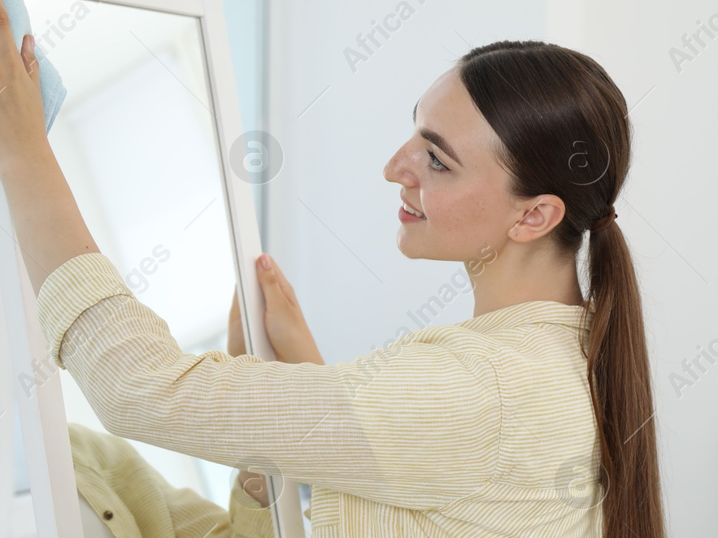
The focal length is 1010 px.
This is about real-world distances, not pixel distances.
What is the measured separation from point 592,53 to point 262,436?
6.68 ft

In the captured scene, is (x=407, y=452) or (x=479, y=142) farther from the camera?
(x=479, y=142)

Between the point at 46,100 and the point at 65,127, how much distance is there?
91 millimetres

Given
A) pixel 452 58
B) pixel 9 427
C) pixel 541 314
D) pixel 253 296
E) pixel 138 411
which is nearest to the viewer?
pixel 138 411

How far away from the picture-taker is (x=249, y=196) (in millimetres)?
1438

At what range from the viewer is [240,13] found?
107 inches

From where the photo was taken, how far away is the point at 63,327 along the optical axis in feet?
3.29

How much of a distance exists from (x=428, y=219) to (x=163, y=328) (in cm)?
35

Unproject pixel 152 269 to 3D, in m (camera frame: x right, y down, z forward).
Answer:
(-0.26, 0.00, 1.31)

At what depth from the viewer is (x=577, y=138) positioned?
1174 millimetres

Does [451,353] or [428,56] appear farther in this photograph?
[428,56]

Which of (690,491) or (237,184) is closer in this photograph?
(237,184)

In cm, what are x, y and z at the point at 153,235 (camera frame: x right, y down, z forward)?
(-26, -4, 132)

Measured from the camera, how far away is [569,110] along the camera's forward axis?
3.82 feet

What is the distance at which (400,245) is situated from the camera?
1.25m

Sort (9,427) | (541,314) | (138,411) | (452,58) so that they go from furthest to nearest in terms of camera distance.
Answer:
1. (452,58)
2. (9,427)
3. (541,314)
4. (138,411)

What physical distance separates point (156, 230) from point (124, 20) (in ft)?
0.87

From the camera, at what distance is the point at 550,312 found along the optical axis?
3.82 feet

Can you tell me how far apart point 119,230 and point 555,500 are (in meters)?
0.62

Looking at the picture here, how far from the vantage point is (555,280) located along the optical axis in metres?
1.24

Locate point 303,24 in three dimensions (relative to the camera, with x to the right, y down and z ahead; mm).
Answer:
(-144, -645, 2730)

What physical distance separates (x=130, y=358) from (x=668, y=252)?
198cm

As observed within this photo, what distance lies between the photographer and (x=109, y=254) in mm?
1248
